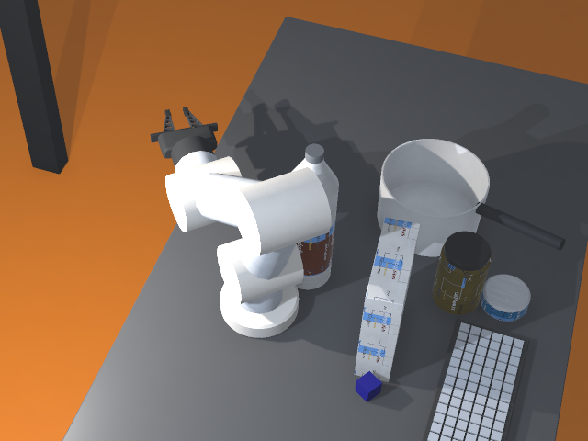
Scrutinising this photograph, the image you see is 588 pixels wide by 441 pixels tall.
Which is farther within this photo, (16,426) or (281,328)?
(16,426)

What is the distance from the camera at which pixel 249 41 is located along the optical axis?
326.0cm

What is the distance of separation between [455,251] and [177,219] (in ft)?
1.589

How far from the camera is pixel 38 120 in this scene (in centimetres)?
269.9

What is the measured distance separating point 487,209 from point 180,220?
0.547m

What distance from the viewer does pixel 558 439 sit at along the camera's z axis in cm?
234.4

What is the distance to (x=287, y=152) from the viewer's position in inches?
80.48

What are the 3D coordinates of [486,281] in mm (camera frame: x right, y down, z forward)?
(345, 109, 1802)

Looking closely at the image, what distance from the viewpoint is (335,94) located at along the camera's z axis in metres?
2.166

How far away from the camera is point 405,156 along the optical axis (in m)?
1.935

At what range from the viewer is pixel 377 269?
157.2 cm

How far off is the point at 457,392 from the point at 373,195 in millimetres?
470

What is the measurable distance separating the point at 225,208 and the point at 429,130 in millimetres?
671

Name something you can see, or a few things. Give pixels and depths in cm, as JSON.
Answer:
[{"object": "cube", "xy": [367, 386], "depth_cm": 165.3}, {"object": "box", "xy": [386, 298], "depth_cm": 153.6}]

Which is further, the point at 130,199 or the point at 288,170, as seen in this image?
the point at 130,199

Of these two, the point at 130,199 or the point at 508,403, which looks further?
the point at 130,199

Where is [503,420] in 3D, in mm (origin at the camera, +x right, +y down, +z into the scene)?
(340, 325, 1634)

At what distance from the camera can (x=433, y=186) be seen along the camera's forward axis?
1.991 meters
